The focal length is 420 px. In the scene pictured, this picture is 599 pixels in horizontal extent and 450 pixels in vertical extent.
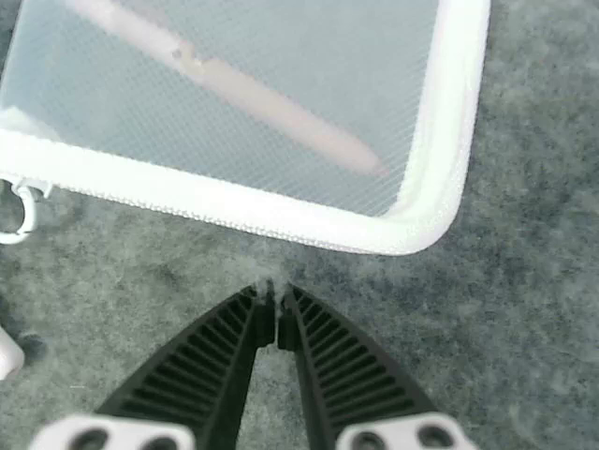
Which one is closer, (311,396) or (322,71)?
(311,396)

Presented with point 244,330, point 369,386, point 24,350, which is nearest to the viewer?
point 369,386

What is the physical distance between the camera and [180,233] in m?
0.141

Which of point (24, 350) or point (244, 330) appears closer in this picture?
point (244, 330)

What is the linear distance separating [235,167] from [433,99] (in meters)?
0.069

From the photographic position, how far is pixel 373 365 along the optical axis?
0.095 meters

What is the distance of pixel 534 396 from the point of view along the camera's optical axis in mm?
134

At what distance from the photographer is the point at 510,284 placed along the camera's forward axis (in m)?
0.138

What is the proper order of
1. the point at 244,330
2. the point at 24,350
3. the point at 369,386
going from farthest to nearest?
the point at 24,350 → the point at 244,330 → the point at 369,386

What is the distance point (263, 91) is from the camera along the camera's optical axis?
0.480ft

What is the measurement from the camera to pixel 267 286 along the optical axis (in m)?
0.137

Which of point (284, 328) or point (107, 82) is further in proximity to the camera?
point (107, 82)

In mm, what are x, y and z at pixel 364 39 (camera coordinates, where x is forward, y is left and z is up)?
(147, -19, 64)

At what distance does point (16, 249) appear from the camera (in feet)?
0.462

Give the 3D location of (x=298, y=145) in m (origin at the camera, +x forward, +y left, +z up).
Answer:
(0.144, 0.004, 0.027)

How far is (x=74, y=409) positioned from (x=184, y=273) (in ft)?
0.181

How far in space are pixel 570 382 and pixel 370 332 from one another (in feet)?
0.214

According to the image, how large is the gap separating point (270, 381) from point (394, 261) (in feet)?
0.185

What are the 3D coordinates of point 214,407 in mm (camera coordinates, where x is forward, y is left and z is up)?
(86, 19, -37)

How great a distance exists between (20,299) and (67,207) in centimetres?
3.4

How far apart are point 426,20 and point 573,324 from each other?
0.113 metres

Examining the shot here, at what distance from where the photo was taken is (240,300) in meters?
0.121

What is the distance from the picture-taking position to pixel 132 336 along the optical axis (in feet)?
0.452
